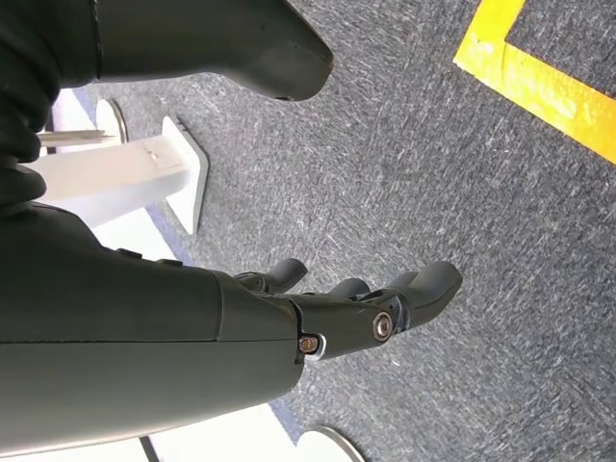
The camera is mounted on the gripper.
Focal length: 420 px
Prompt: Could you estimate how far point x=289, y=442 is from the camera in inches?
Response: 47.6 inches.

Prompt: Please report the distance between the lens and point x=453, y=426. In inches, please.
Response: 28.4 inches.

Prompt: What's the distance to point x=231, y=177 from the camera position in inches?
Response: 43.2 inches.

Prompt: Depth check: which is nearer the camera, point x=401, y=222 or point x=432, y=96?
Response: Point x=432, y=96.

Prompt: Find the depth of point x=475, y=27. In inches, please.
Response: 21.4 inches.

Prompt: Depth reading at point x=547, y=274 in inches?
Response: 21.3 inches.

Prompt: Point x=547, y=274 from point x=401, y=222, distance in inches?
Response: 9.7 inches.

